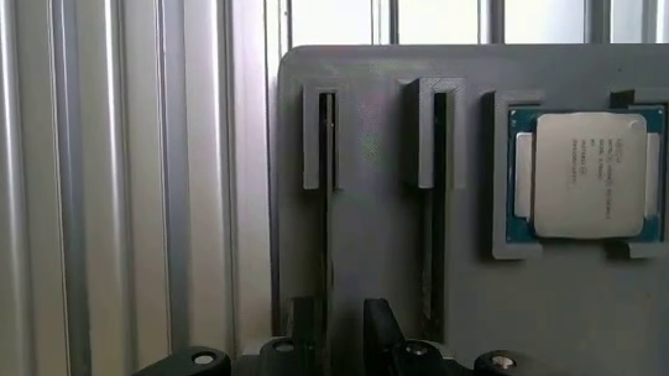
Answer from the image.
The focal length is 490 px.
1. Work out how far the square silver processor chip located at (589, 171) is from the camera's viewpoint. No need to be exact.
16 cm.
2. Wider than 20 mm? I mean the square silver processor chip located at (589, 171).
yes
